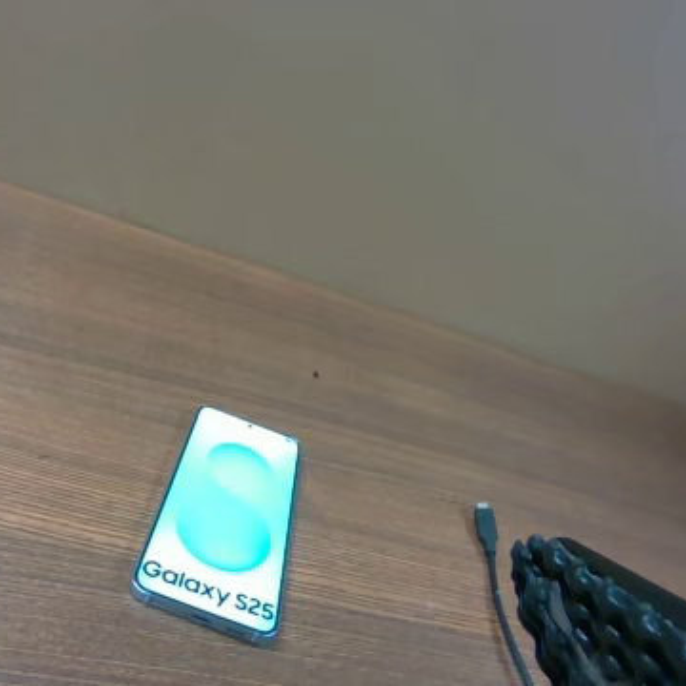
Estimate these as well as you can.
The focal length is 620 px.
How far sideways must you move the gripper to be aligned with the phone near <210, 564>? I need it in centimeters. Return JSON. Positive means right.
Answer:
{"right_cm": -2.0}
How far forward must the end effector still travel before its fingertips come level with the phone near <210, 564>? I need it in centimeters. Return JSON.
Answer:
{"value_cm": 14.6}
